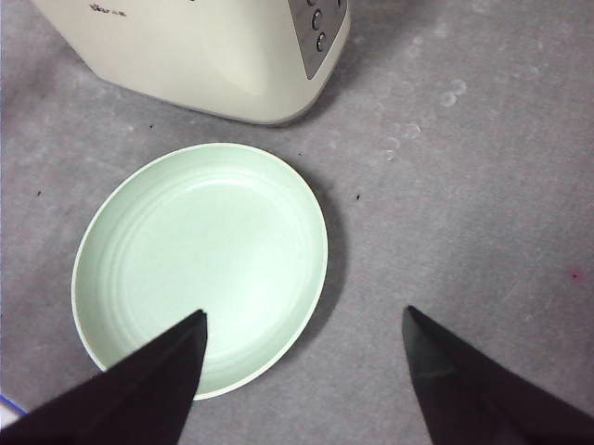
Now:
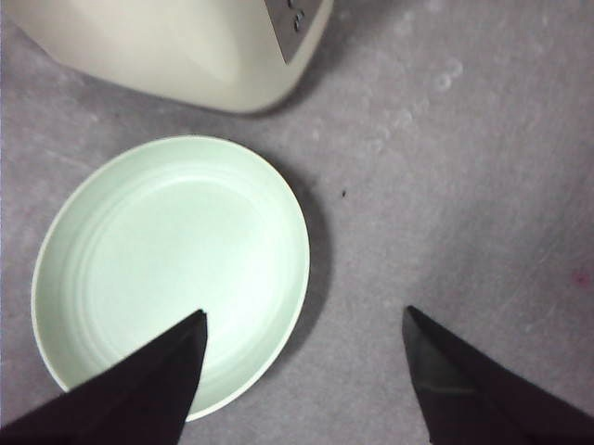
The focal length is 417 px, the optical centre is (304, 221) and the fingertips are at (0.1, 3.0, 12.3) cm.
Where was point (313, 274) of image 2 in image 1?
[330, 268]
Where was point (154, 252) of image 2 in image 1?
[183, 248]
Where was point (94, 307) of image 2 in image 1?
[126, 297]
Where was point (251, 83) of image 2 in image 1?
[275, 96]
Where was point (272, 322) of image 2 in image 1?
[291, 312]
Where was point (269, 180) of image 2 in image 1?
[291, 183]
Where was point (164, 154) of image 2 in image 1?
[195, 159]
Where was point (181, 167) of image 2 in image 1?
[210, 171]
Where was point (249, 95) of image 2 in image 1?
[273, 107]
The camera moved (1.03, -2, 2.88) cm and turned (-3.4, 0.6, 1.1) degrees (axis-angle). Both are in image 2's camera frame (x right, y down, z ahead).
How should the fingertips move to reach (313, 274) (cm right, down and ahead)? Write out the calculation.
Match in image 1: (330, 268)
Lens distortion: small
With the camera's turn undone = (330, 268) rotated by (3.4, -0.6, -1.1) degrees = (326, 243)
Disparity in y = 243 - 274 = -31 px
Pixels from centre = 243 - 221 = 22 px
Depth = (focal length * move down - pixels from centre * move ahead) / disparity = (417 * (-2) - 22 * 2.88) / (-31) = (-834 - 63.36) / (-31) = -897.36 / (-31) = 28.9 cm
Right of the camera = (x - centre x) * depth / focal length = (313 - 304) * 28.9 / 417 = 0.6 cm
Down from the camera = (y - centre y) * depth / focal length = (274 - 221) * 28.9 / 417 = 3.7 cm
Offset = (right, down, depth) - fingertips = (0.6, 3.7, 28.9) - (0.1, 3.0, 12.3) = (0.5, 0.7, 16.6) cm
Is that point where the fingertips would close? no
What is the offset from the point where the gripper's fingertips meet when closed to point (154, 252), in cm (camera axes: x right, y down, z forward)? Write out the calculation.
Match in image 1: (183, 248)
Lens distortion: small
With the camera's turn undone = (183, 248) rotated by (3.4, -0.6, -1.1) degrees = (179, 226)
Disparity in y = 226 - 252 = -26 px
Pixels from centre = 226 - 221 = 5 px
Depth = (focal length * move down - pixels from centre * move ahead) / disparity = (417 * (-2) - 5 * 2.88) / (-26) = (-834 - 14.4) / (-26) = -848.4 / (-26) = 32.6 cm
Right of the camera = (x - centre x) * depth / focal length = (154 - 304) * 32.6 / 417 = -11.7 cm
Down from the camera = (y - centre y) * depth / focal length = (252 - 221) * 32.6 / 417 = 2.4 cm
Offset = (right, down, depth) - fingertips = (-11.7, 2.4, 32.6) - (0.1, 3.0, 12.3) = (-11.8, -0.6, 20.3) cm
Is that point where the fingertips would close? no
